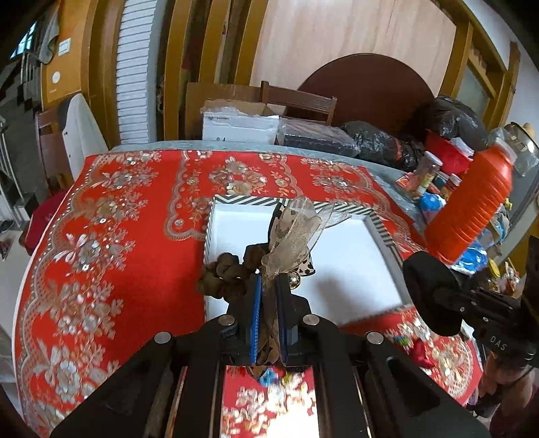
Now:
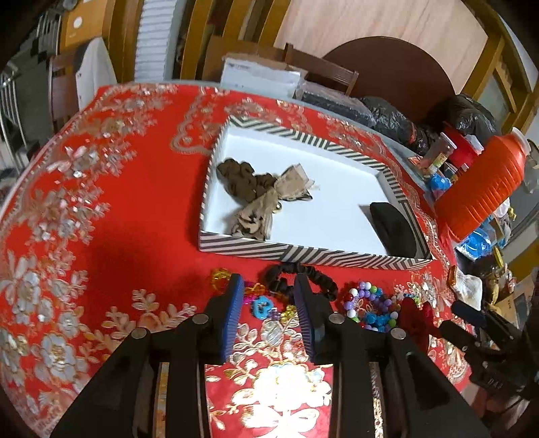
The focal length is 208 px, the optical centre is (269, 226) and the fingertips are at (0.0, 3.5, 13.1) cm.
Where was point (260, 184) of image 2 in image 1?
[251, 270]
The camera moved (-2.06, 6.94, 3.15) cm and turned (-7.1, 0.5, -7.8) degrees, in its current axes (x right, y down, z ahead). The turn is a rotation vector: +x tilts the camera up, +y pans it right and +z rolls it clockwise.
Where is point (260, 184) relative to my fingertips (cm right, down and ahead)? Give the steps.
Match in image 1: (251, 270)
Lens distortion: small
Corrected for the turn = (251, 270) rotated by (7.1, -0.5, 7.8) degrees = (246, 241)
Disparity in y = 241 - 184 = 57 px
Pixels from centre = 241 - 226 = 15 px
Depth = (focal length × move down - pixels from centre × move ahead) / disparity = (208 × 6.94 - 15 × 3.15) / 57 = (1443.52 - 47.25) / 57 = 1396.27 / 57 = 24.5 cm
Right of the camera = (x - centre x) × depth / focal length = (260 - 269) × 24.5 / 208 = -1.1 cm
Down from the camera = (y - centre y) × depth / focal length = (184 - 226) × 24.5 / 208 = -4.9 cm
From the fingertips = (right, down, depth) - fingertips = (-1.1, -4.9, 24.5) - (0.0, 3.5, 13.1) = (-1.1, -8.4, 11.4) cm
Between the fingers? no
